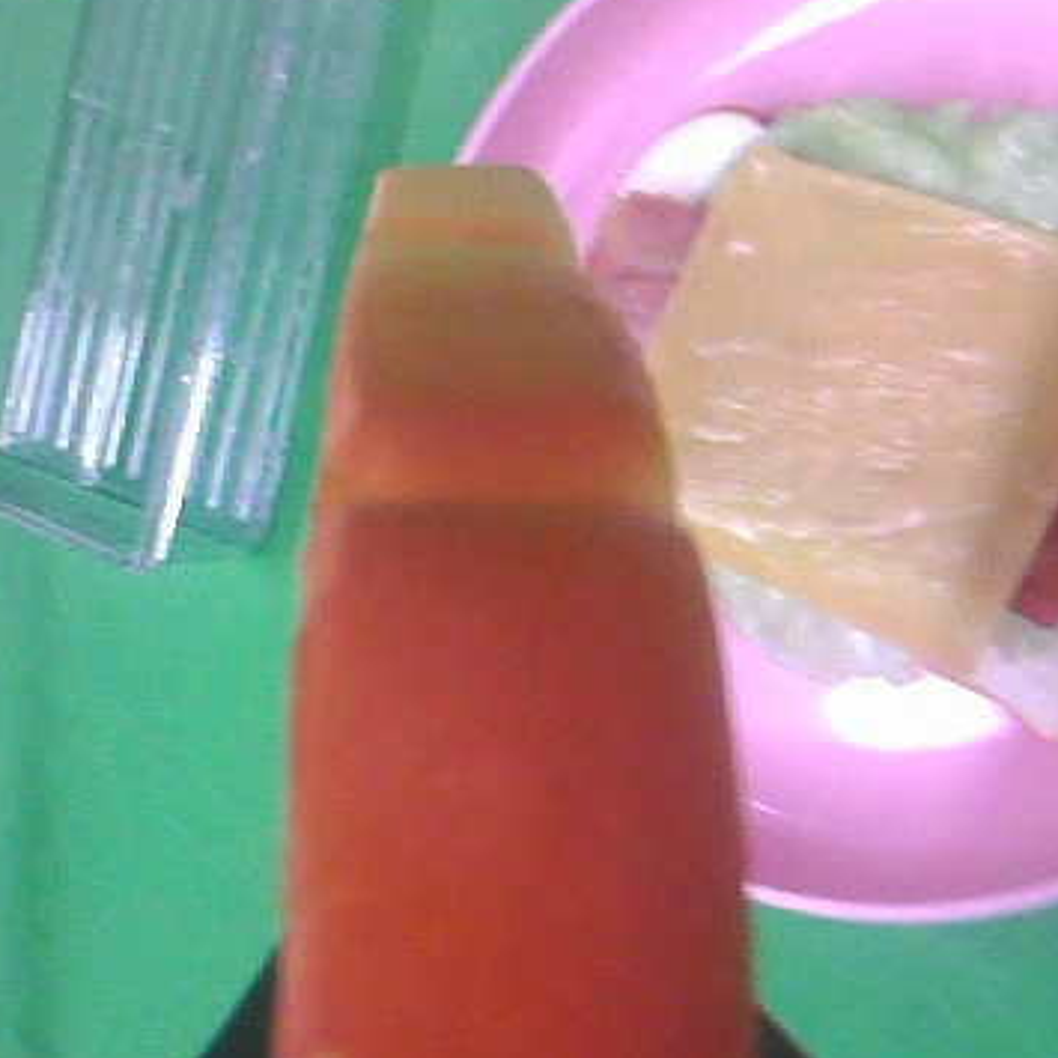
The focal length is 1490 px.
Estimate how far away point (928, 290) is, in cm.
27.8
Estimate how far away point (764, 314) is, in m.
0.293
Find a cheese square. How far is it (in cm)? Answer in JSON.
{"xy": [883, 365], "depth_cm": 28.0}
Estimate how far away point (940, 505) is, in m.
0.274
